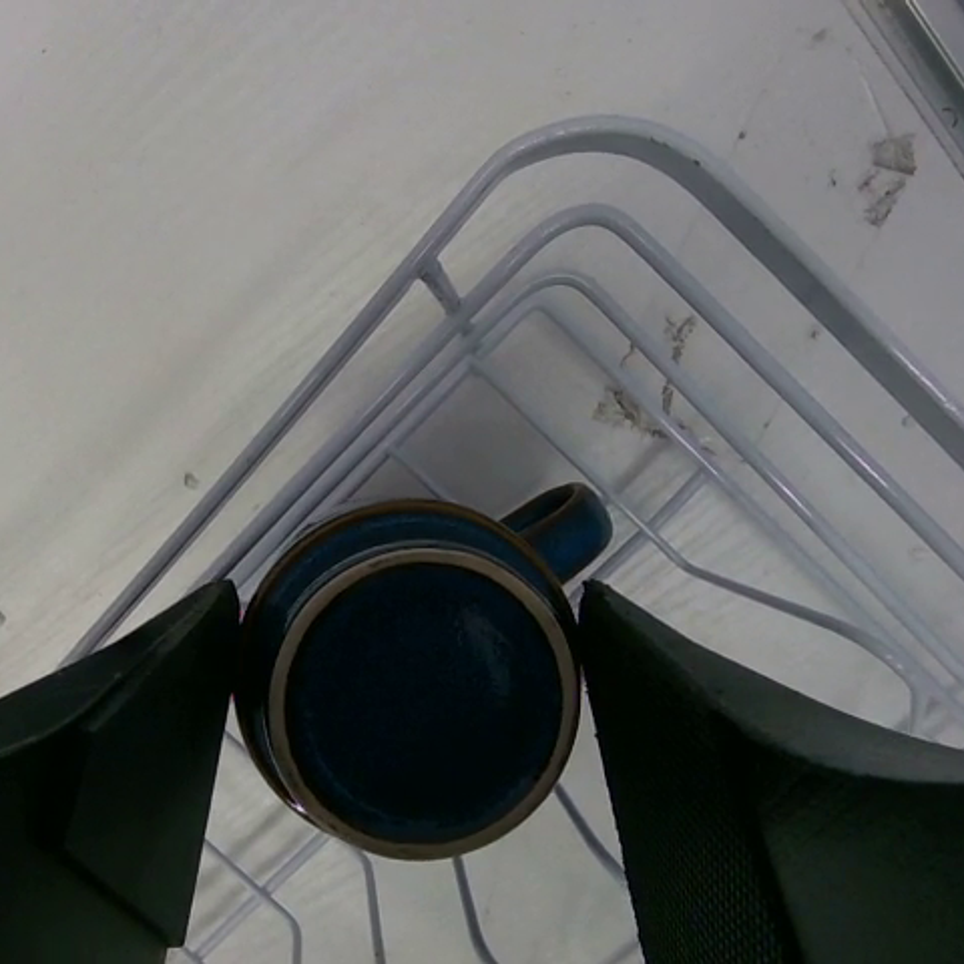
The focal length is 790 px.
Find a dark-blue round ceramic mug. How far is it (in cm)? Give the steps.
Position in the image: (406, 691)
Edges: (378, 852), (440, 502)
Size in pixels = sqrt((440 - 378)^2 + (852 - 502)^2) = 355 px
Physical size ≈ 6.0 cm
Depth = focal length * physical size / size in pixels = 790 * 6.0 / 355 = 13.4 cm
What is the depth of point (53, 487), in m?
0.23
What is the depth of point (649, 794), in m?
0.07
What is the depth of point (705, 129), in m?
0.20
